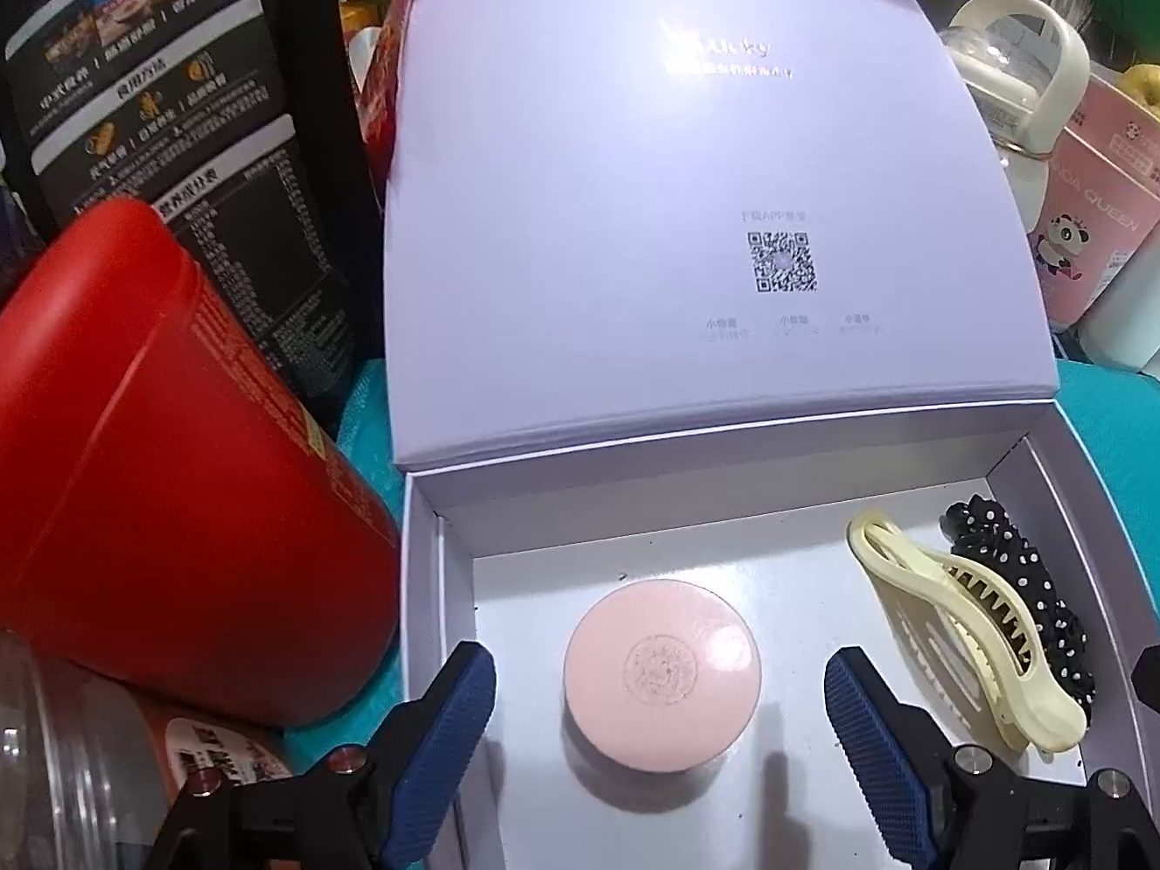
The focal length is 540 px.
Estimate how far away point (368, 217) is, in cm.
15.7
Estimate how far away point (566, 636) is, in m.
0.17
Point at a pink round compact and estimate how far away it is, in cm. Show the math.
Position in the image: (659, 659)
Edge pixels: (564, 675), (760, 675)
Span in the image = 760 - 564 = 196 px
True span ~ 4.9 cm
Distance from the camera = focal length * true span / span in the image = 540 * 4.9 / 196 = 13.5 cm
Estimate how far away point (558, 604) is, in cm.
17.1
